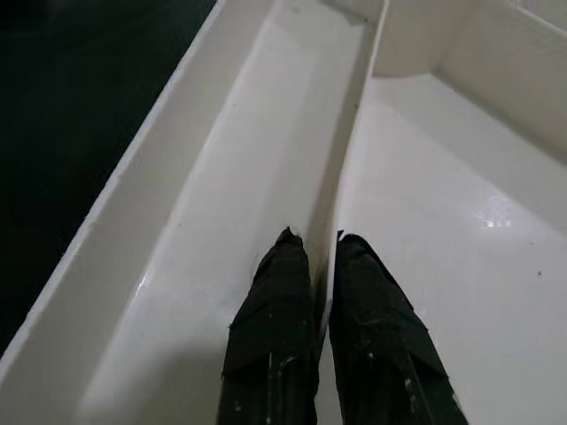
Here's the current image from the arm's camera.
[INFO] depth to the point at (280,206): 0.13 m
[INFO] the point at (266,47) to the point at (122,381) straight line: 0.16 m
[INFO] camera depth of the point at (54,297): 0.08 m
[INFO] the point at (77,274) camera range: 0.08 m
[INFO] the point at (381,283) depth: 0.07 m
